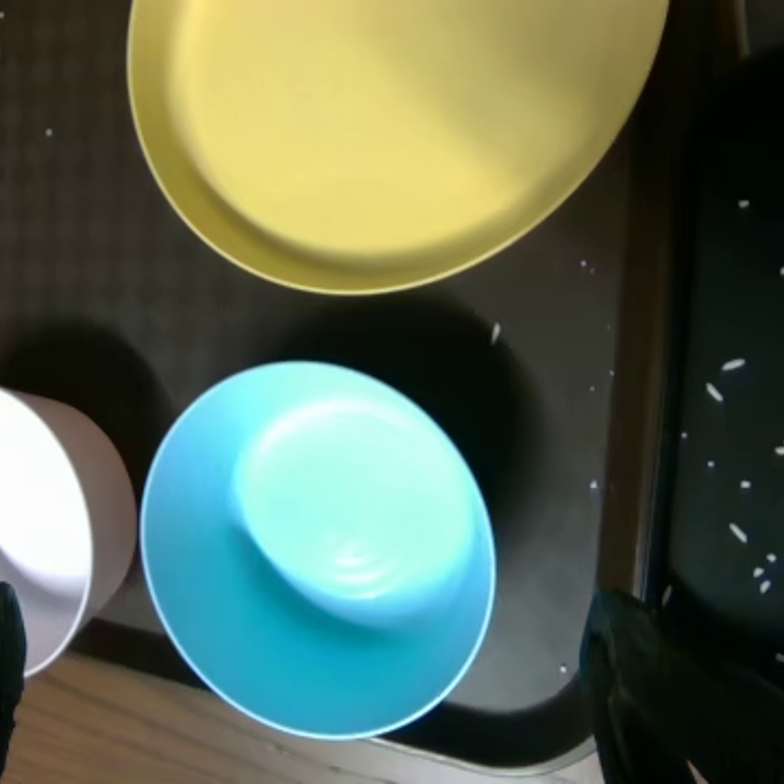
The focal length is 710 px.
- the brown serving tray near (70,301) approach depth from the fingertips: 8.9 inches
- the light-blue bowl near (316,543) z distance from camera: 10.6 inches
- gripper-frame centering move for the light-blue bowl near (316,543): Right: 0.3 inches, down: 3.7 inches
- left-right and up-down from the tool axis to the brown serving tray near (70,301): Left: 3.9 inches, down: 0.9 inches
